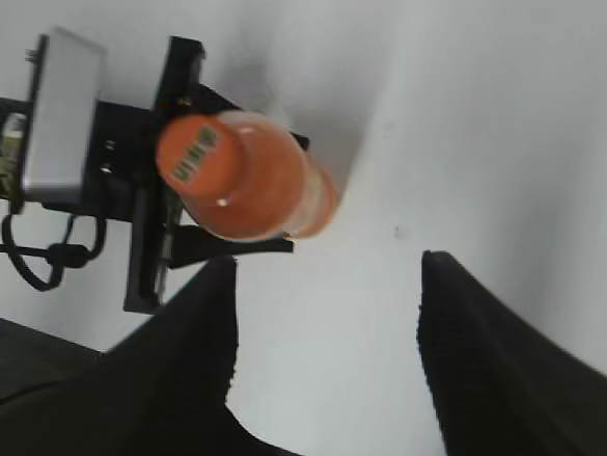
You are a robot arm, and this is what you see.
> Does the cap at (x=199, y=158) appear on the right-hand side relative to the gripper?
no
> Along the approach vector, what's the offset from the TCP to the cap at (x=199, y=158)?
7.1 cm
